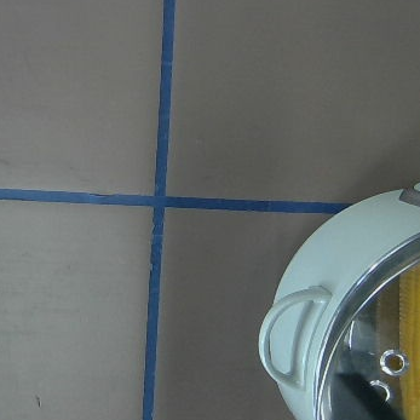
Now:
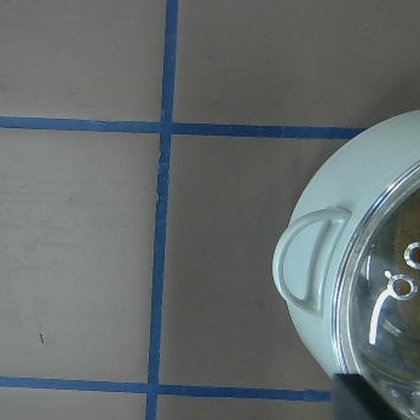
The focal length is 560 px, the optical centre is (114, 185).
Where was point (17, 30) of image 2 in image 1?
[20, 109]
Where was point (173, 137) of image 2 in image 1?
[166, 210]
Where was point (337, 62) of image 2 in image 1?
[319, 142]
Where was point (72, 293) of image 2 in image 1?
[68, 358]
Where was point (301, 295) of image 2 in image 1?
[286, 371]
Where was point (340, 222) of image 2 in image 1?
[322, 302]
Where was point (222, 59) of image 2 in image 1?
[212, 139]
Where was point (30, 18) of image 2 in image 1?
[33, 99]
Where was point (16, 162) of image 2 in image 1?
[17, 232]
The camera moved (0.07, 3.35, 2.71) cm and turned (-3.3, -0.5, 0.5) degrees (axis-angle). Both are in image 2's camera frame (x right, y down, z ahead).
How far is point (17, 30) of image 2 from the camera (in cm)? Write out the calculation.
In image 1: (20, 109)
Lens distortion: small
Corrected for the turn = (20, 109) rotated by (3.3, 0.5, -0.5) degrees = (23, 77)
Shift in y = 77 - 30 = 47 px
Pixels from centre = 77 - 185 = -108 px
Depth = (focal length * move down - pixels from centre * move ahead) / shift = (560 * 3.35 - (-108) * 2.71) / 47 = (1876 - (-292.68)) / 47 = 2168.68 / 47 = 46.1 cm
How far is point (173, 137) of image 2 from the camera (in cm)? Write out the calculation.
In image 1: (166, 210)
Lens distortion: small
Corrected for the turn = (166, 210) rotated by (3.3, 0.5, -0.5) degrees = (171, 177)
Shift in y = 177 - 137 = 40 px
Pixels from centre = 177 - 185 = -8 px
Depth = (focal length * move down - pixels from centre * move ahead) / shift = (560 * 3.35 - (-8) * 2.71) / 40 = (1876 - (-21.68)) / 40 = 1897.68 / 40 = 47.4 cm
